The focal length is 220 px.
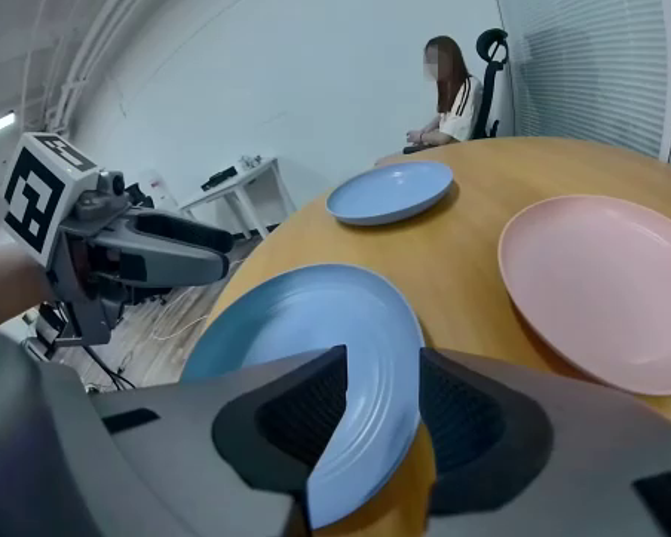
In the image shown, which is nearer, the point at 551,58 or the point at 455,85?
the point at 551,58

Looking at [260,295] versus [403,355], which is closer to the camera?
[403,355]

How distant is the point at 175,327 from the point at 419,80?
2814mm

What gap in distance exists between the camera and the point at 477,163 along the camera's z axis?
418mm

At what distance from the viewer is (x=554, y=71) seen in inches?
18.21

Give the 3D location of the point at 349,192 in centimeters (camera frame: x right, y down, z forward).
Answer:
(2.8, -16.9, 48.0)

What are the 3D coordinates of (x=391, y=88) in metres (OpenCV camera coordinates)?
(0.368, -1.319, 1.303)

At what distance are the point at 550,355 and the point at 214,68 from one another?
2.63m

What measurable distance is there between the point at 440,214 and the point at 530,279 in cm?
18.4

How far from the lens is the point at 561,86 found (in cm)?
46.3

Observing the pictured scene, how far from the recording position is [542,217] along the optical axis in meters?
0.20

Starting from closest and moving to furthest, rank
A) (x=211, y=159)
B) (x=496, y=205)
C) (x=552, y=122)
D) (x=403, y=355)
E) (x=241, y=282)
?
(x=403, y=355) < (x=496, y=205) < (x=241, y=282) < (x=552, y=122) < (x=211, y=159)

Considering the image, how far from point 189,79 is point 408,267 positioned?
2.71m

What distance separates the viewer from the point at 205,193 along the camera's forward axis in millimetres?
1772

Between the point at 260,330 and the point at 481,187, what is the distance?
1.384 ft

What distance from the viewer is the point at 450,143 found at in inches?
35.48

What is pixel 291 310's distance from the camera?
276 millimetres

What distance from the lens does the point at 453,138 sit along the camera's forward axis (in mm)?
870

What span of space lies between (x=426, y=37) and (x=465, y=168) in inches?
58.35

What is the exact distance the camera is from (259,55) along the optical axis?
1.36 m

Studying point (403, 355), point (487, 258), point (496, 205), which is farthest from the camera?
point (496, 205)

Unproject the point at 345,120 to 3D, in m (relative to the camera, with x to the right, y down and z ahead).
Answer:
(0.044, -1.170, 1.569)

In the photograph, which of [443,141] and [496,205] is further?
[443,141]
